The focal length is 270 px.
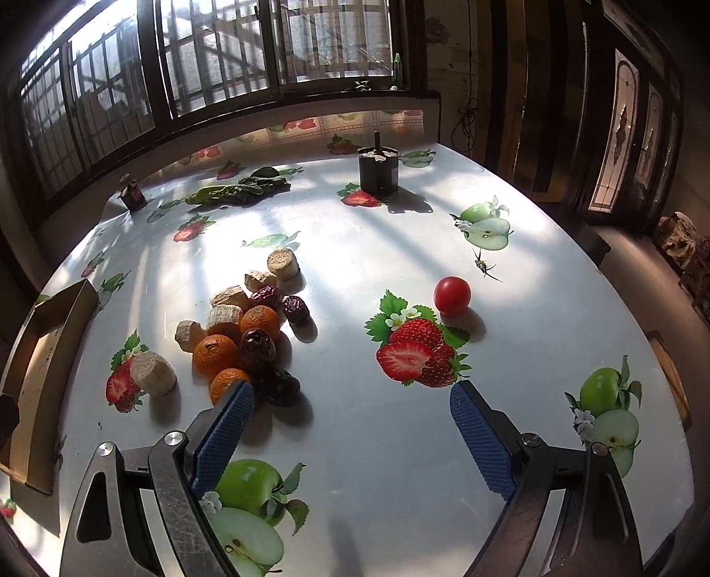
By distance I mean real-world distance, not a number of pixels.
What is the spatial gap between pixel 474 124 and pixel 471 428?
1.49 metres

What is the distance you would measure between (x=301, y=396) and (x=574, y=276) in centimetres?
26.4

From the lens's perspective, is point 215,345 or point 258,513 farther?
point 215,345

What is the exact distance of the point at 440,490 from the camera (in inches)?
4.87

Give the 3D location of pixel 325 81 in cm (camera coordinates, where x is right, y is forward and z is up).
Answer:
(-12.1, 95.0, 105.7)

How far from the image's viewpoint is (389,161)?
0.33 m

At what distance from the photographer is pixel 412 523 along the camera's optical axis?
0.11 metres

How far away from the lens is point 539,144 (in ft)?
2.75

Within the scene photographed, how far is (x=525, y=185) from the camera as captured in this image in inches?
39.65

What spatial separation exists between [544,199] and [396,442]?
57.60 inches

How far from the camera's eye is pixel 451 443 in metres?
0.14

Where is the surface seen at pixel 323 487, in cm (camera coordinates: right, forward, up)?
(-1.6, 13.2, -10.5)

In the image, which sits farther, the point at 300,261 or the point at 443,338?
the point at 300,261

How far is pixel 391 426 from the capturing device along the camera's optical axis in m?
0.15

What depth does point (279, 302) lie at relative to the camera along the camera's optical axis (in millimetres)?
225

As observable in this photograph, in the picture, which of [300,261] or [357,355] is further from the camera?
[300,261]

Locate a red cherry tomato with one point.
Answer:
[452,294]

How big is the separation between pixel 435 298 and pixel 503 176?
123.1cm
